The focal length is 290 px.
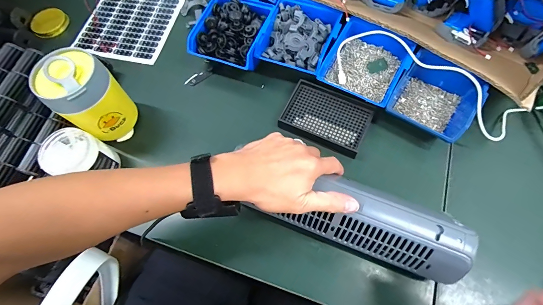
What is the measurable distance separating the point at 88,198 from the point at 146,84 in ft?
1.12

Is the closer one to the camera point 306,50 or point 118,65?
point 306,50

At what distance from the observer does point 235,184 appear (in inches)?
12.08

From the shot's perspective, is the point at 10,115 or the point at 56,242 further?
the point at 10,115

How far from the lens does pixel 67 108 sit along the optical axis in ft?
1.28

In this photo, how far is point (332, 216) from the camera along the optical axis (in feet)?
1.16

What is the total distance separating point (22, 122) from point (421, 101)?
25.32 inches

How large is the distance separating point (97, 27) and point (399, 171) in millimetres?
661

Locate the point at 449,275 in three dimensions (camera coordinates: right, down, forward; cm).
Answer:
(20.7, 14.3, 33.6)

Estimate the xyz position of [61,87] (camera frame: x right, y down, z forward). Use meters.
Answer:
(-0.279, -0.087, 0.383)

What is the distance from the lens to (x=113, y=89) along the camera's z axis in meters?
0.42

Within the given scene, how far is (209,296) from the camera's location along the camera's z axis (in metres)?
0.48

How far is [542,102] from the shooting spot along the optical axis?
460 mm

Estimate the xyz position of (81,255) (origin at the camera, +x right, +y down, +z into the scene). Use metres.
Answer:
(-0.332, 0.181, 0.505)

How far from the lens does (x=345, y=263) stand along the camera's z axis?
0.39m

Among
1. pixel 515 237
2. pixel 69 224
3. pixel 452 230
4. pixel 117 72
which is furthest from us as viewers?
pixel 117 72

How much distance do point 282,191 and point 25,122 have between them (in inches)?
17.44

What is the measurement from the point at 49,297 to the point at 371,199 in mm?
506

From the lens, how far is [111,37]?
1.950 ft

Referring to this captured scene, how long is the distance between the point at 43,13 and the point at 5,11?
0.215 ft

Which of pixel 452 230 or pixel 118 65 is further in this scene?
pixel 118 65

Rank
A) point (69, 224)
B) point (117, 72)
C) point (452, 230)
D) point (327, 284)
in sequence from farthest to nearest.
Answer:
point (117, 72) > point (327, 284) > point (452, 230) > point (69, 224)

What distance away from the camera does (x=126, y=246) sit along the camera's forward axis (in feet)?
2.21
